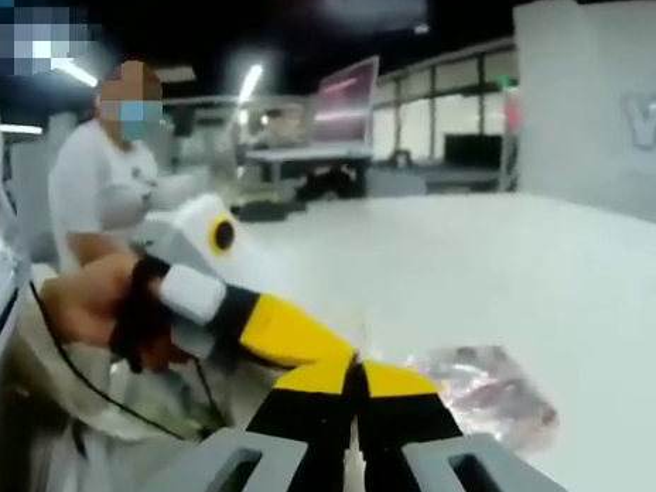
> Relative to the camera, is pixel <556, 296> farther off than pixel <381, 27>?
No.
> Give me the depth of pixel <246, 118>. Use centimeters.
462.7
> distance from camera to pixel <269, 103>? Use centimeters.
460.6
